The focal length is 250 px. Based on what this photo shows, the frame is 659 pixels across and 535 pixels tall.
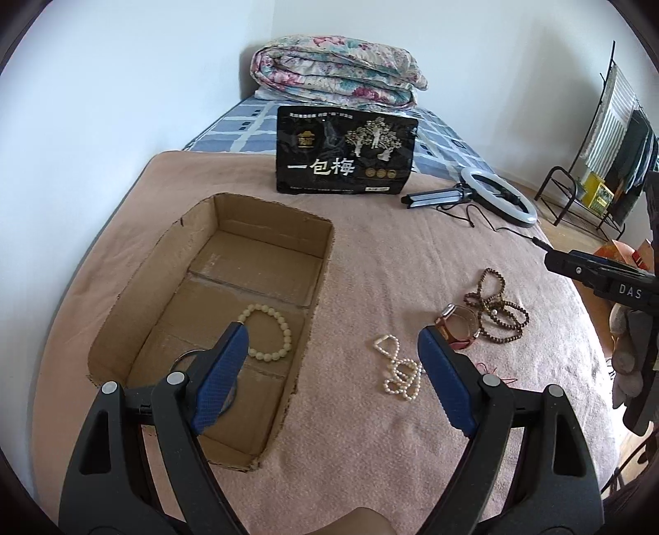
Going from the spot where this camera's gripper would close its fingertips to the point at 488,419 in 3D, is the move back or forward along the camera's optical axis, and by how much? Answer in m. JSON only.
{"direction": "back", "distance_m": 0.079}

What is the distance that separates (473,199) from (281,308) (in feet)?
1.66

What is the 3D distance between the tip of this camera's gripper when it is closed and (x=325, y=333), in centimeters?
13.5

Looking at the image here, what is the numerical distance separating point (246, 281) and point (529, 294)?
446 mm

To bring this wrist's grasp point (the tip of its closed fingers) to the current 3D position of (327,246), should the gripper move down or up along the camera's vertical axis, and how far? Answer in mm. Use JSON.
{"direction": "up", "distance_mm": 50}

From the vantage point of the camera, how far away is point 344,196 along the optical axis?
0.44 meters

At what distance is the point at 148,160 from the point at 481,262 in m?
0.68

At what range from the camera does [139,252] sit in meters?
0.28

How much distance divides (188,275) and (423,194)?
40.3cm

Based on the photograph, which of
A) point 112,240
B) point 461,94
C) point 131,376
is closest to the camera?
point 131,376

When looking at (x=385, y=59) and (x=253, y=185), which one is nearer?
(x=253, y=185)

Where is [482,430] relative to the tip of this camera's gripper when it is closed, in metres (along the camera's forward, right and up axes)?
(-0.082, 0.042, -0.012)

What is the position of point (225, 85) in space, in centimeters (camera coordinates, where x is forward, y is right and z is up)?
(69.2, -37.6, 61.9)

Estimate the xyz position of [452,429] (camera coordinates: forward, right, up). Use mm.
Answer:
(195, 125, -175)

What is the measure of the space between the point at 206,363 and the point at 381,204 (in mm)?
405

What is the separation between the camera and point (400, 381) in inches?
8.94

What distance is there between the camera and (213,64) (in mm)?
553

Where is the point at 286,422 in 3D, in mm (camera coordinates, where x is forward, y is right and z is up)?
(191, -39, -145)

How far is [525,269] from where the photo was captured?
15.10 inches

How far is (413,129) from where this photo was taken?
0.38 meters

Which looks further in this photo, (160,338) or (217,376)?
(160,338)

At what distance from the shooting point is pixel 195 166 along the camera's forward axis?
0.43m

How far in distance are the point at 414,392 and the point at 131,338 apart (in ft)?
0.95

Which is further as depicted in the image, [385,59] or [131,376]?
[385,59]

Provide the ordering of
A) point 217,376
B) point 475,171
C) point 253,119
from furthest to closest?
1. point 253,119
2. point 475,171
3. point 217,376

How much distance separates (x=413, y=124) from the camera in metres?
0.37

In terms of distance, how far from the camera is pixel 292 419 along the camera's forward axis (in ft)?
0.64
